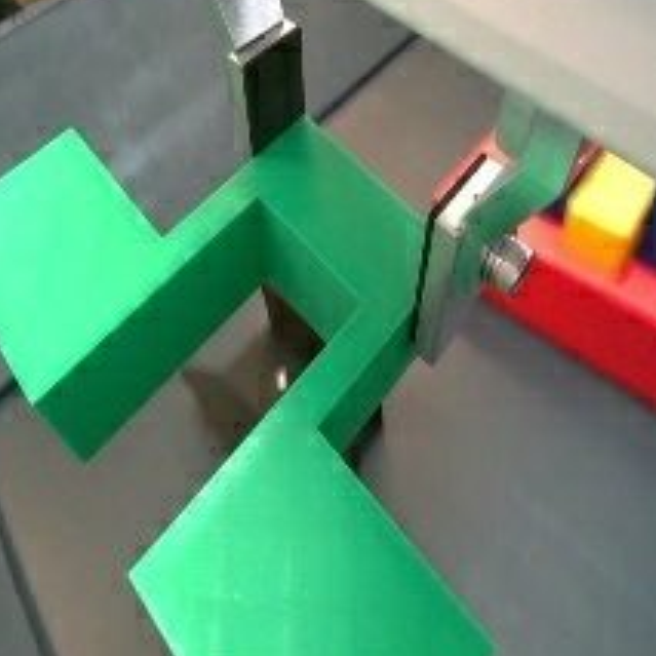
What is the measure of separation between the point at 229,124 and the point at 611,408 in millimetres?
408

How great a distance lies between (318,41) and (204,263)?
48.5cm

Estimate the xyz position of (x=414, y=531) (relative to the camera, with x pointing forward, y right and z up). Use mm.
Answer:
(299, 54, -96)

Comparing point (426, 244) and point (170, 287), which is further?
point (170, 287)

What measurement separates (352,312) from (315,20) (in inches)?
19.99

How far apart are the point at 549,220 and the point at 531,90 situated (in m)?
0.31

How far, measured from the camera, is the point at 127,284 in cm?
13.7

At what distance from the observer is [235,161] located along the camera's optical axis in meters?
0.51

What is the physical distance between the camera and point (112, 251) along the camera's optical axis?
0.14 meters

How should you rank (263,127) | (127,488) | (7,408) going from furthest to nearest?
(7,408) → (127,488) → (263,127)

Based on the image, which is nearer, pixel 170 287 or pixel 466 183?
pixel 466 183

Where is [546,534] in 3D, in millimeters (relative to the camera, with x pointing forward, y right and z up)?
(285, 131, -93)

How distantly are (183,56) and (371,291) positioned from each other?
45.2 centimetres

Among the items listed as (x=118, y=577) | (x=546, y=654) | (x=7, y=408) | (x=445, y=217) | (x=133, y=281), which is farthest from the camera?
(x=7, y=408)

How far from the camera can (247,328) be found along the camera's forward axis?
413mm

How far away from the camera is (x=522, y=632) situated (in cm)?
26.0

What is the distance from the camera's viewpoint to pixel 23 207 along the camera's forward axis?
147 mm

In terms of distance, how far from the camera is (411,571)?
0.10m

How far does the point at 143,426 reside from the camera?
0.37 meters

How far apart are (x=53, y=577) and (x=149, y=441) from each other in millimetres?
92

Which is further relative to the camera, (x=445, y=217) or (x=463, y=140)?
(x=463, y=140)

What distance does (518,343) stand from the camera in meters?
0.36

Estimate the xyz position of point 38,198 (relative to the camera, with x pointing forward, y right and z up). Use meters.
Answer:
(0.148, -0.090, 0.030)
